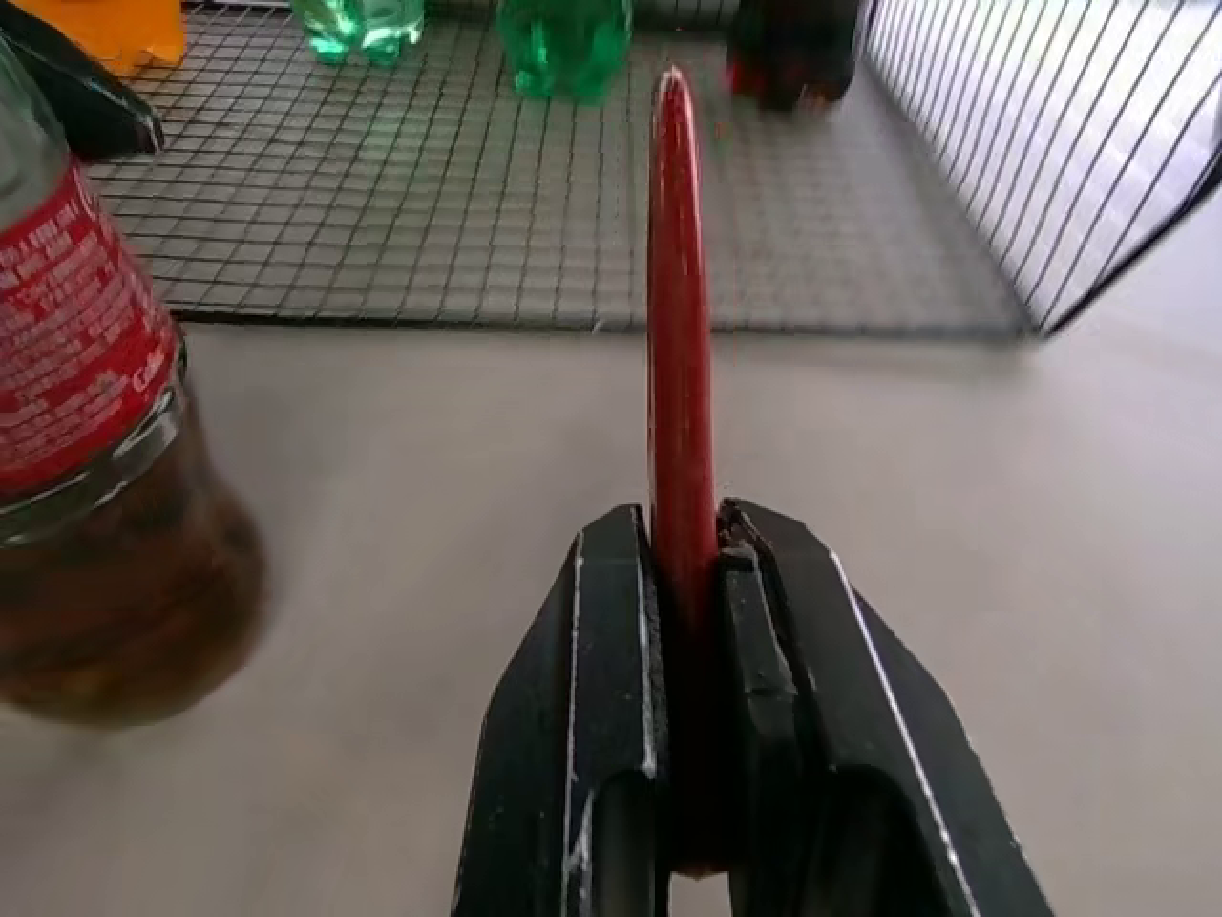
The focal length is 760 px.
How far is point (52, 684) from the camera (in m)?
0.14
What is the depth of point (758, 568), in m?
0.07
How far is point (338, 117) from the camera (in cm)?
33.3
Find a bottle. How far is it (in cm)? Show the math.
Position in the image: (566, 46)
Endpoints: (506, 50), (627, 50)
Span in pixels = 627 − 506 = 121 px
Physical span ≈ 5.2 cm
Depth = focal length × physical span / span in pixels = 760 × 5.2 / 121 = 32.7 cm
